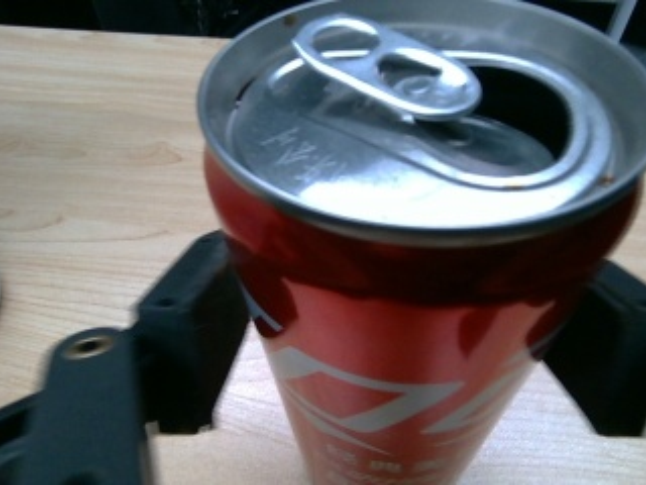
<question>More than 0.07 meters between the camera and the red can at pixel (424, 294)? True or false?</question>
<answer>False</answer>
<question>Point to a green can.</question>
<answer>Not in frame</answer>
